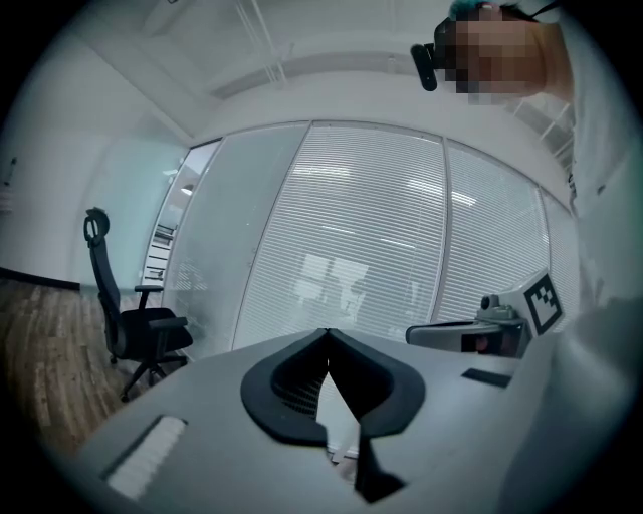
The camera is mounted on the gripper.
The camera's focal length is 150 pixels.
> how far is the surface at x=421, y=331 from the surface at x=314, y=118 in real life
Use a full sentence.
The distance from the surface at x=314, y=118 to the surface at x=421, y=331 is 166 cm.
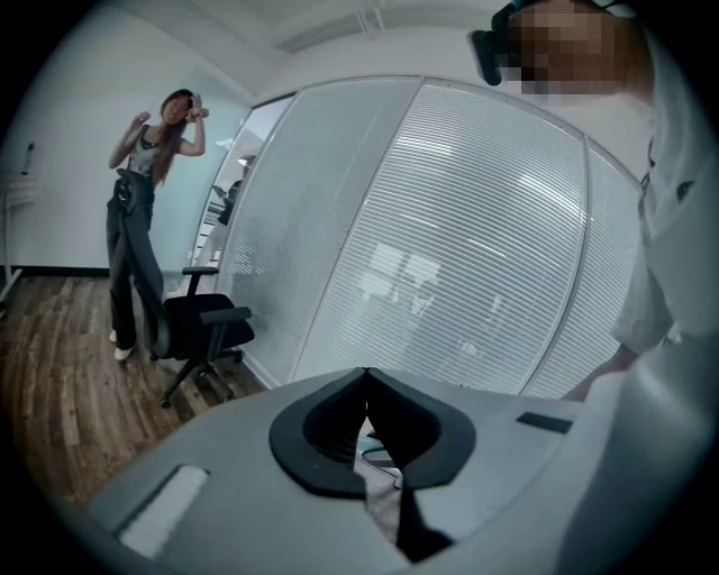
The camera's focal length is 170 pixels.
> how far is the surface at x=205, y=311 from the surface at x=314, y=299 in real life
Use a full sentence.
The distance from the surface at x=314, y=299 to the surface at x=205, y=311 is 76 cm.
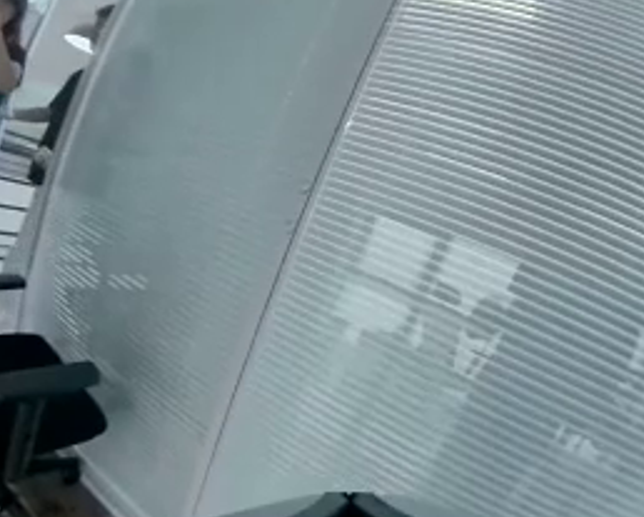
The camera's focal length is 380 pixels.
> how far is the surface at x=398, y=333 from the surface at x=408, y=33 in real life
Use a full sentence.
The distance from the surface at x=408, y=33 to the surface at x=398, y=333 is 70 cm.
